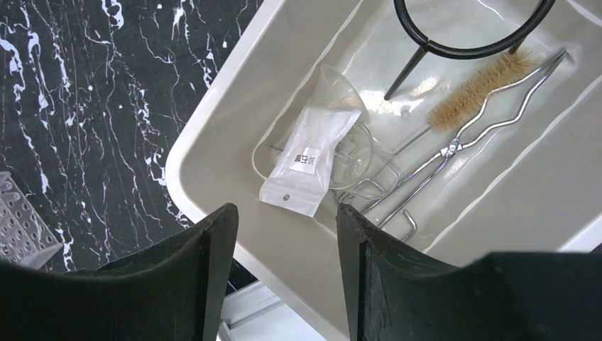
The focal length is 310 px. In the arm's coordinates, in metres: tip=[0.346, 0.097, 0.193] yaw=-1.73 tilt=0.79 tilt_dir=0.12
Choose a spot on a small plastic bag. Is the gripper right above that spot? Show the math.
Small plastic bag: at (293, 190)
Going straight down, the gripper lands at: (320, 183)
Offset right in the picture ≈ -0.021 m
Offset up in the picture ≈ -0.005 m
Picture right, in the arm's axes = (cos(yaw), sin(yaw)) = (cos(-1.73), sin(-1.73)) = (-0.159, -0.987)
Picture up, in the arm's axes = (-sin(yaw), cos(yaw)) = (0.987, -0.159)
Move = offset right × picture right + offset up × picture up = -0.021 × (-0.159, -0.987) + (-0.005) × (0.987, -0.159) = (-0.002, 0.022) m
New position = tip + move = (0.346, 0.097) + (-0.002, 0.022) = (0.344, 0.119) m
Length of the move = √((-0.002)² + 0.022²) = 0.022 m
Lined up (within 0.02 m)? 0.022 ≥ 0.02, so no
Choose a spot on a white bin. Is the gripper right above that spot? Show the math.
White bin: at (515, 199)
Going straight down, the gripper lands at: (320, 183)
Offset right in the picture ≈ 0.137 m
Offset up in the picture ≈ -0.010 m
Picture right, in the arm's axes = (cos(yaw), sin(yaw)) = (cos(-1.73), sin(-1.73)) = (-0.159, -0.987)
Picture up, in the arm's axes = (-sin(yaw), cos(yaw)) = (0.987, -0.159)
Move = offset right × picture right + offset up × picture up = 0.137 × (-0.159, -0.987) + (-0.010) × (0.987, -0.159) = (-0.032, -0.134) m
New position = tip + move = (0.346, 0.097) + (-0.032, -0.134) = (0.314, -0.037) m
Length of the move = √((-0.032)² + (-0.134)²) = 0.138 m
Lined up (within 0.02 m)? 0.138 ≥ 0.02, so no
